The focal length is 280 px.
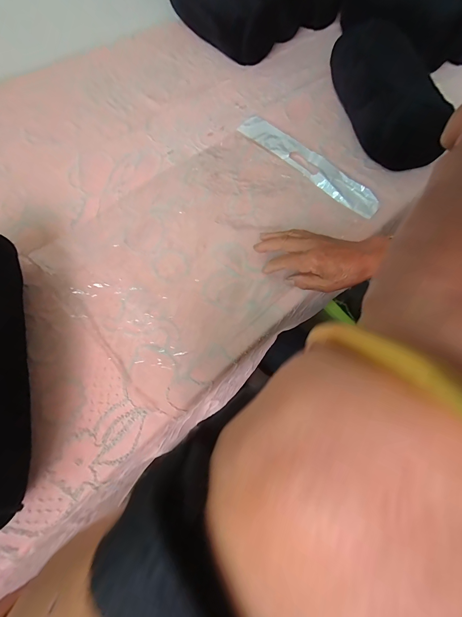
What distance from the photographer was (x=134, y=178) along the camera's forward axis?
491mm

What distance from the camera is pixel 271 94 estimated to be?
604 millimetres

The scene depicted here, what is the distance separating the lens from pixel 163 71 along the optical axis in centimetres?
64.2

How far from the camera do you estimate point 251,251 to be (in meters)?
0.432

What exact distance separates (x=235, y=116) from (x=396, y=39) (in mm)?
310

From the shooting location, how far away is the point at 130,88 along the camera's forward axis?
0.604 m

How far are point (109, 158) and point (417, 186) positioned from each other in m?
0.555

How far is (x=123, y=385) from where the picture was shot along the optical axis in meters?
0.342

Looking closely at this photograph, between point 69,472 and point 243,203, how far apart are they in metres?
0.437

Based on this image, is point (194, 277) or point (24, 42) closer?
point (194, 277)

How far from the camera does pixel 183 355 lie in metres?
0.353

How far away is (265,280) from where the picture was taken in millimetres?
413

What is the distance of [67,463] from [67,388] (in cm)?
8.3

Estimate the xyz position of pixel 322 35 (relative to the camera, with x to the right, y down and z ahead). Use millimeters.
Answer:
(236, -707, 729)

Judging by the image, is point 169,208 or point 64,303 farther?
point 169,208

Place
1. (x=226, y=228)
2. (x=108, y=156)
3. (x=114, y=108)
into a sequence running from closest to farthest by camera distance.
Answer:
(x=226, y=228) → (x=108, y=156) → (x=114, y=108)

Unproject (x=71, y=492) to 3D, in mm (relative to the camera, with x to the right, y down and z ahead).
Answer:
(-166, 192, 292)

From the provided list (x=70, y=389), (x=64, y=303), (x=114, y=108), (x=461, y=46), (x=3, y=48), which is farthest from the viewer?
(x=461, y=46)

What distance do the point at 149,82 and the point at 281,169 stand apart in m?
0.383

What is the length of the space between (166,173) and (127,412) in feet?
1.314

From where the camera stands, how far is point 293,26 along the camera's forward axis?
68.0cm

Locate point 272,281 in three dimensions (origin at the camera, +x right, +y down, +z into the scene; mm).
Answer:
(61, -39, 411)
